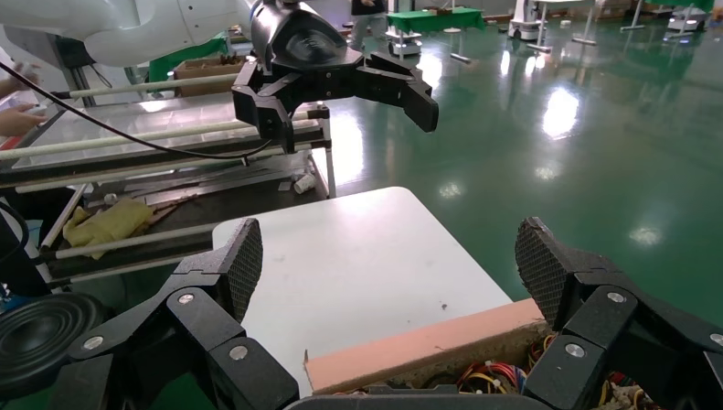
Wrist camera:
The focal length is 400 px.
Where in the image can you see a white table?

(365, 259)

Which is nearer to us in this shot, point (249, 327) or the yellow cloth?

point (249, 327)

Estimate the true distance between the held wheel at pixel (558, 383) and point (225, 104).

I don't see any held wheel in this image.

